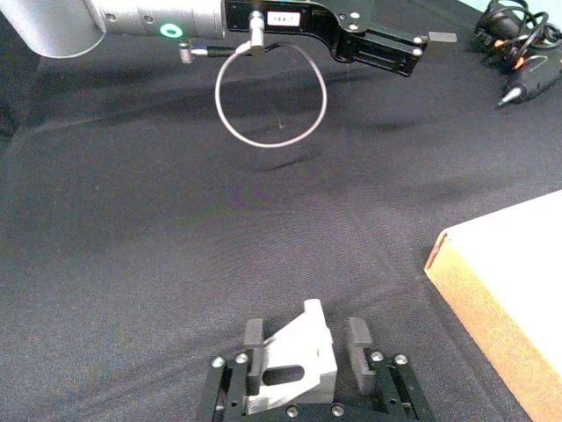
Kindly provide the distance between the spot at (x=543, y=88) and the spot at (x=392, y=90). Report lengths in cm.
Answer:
Estimated: 14.1 cm.
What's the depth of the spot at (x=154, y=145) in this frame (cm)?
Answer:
Roughly 30.4 cm from the viewpoint.
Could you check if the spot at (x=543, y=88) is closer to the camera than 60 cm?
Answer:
yep
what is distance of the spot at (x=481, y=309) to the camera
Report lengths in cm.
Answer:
I'd estimate 17.4 cm.
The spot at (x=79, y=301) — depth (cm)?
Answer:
That's 20.8 cm.
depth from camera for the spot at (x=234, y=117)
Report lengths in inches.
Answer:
The depth is 12.9 in.
